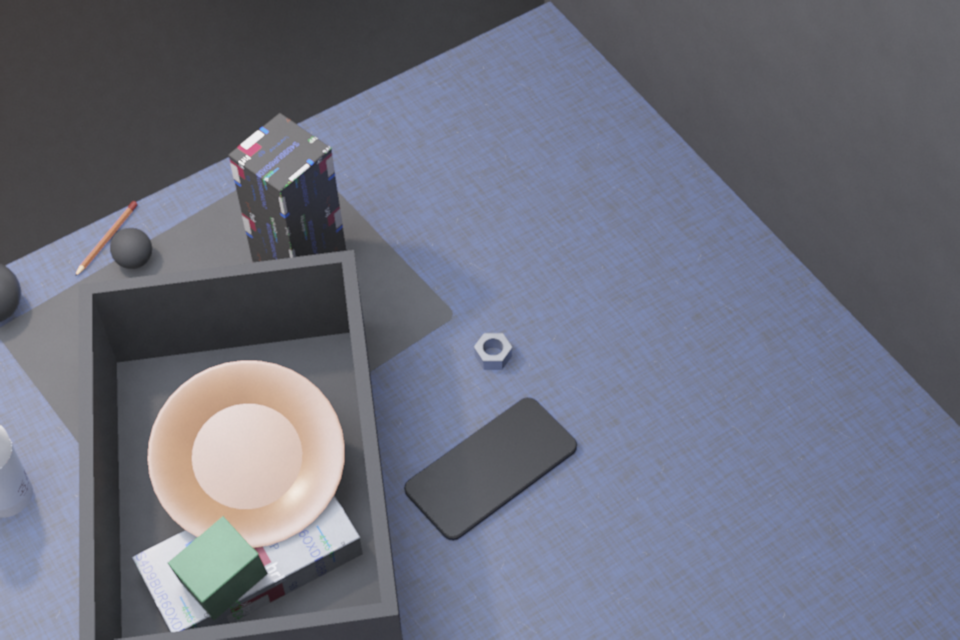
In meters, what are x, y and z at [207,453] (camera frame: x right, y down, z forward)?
(-0.250, 0.122, 1.537)

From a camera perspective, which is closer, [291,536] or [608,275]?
[291,536]

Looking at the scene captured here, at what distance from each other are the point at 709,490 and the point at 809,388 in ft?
0.504

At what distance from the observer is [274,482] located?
1.532 m

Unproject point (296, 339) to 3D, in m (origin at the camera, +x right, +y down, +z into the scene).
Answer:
(-0.183, 0.019, 1.675)

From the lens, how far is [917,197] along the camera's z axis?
1.482 metres

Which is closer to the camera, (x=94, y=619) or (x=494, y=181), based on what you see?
(x=94, y=619)

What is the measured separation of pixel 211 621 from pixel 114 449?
0.686 ft

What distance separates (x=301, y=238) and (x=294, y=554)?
0.313 m

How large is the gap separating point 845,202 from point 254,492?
617mm

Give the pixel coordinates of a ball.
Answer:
(131, 248)

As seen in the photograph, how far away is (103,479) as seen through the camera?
1.504m

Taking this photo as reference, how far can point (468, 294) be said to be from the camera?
1707mm

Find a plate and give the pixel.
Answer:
[246, 451]

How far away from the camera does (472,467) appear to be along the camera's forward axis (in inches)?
62.23

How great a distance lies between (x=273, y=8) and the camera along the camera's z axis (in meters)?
3.211

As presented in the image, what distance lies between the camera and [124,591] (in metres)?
1.521

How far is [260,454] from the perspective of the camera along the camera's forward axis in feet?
5.055
